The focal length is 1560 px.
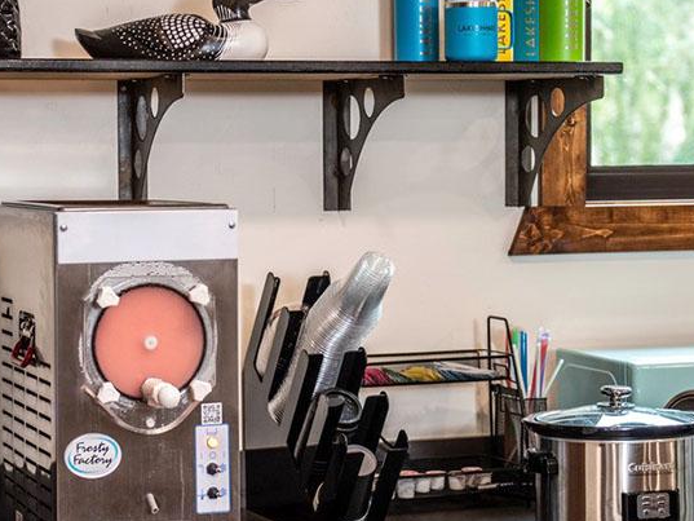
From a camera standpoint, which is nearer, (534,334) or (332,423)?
(332,423)

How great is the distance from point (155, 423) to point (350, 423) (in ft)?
1.41

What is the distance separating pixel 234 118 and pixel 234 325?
62 cm

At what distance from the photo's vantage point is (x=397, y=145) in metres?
2.93

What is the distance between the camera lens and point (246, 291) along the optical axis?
2.85m

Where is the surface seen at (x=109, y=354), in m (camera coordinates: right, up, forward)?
(-0.34, -0.14, 2.23)

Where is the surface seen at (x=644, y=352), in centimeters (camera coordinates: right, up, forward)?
(54, -17, 290)

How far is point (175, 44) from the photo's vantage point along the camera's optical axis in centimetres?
250

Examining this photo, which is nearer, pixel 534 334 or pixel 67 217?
pixel 67 217

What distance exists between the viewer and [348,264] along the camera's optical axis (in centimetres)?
290

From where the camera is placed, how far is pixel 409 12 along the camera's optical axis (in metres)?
2.82

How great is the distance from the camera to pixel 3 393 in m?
2.51

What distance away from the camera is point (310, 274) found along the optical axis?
2.88 m

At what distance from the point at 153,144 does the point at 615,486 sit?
983 mm

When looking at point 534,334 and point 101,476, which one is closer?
point 101,476

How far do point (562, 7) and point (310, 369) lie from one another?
85 cm

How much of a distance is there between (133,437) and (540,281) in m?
1.08

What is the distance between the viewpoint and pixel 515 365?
9.61 ft

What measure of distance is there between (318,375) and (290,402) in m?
0.11

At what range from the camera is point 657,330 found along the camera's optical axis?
3.13 meters

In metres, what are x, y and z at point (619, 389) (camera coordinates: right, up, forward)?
(0.45, -0.21, 2.62)
